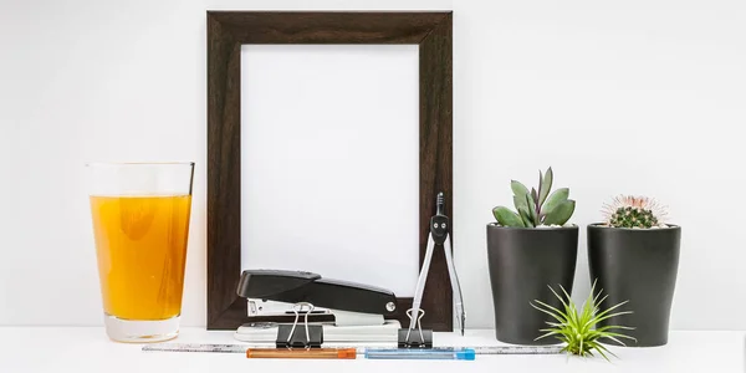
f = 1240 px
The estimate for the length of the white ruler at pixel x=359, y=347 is 0.31m.
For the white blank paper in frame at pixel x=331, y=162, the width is 0.14m.
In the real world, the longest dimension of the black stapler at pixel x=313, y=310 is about 0.13m.
